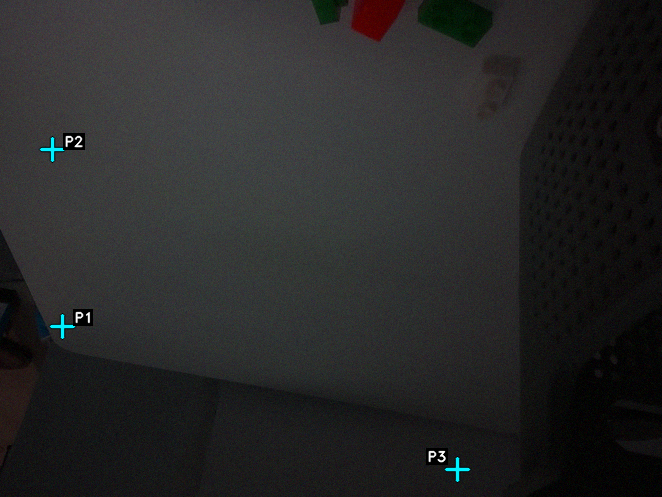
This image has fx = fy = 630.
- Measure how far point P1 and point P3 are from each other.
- Around 0.482 m
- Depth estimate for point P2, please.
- Around 0.418 m
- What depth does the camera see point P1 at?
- Around 0.669 m
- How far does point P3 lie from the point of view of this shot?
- Around 0.766 m
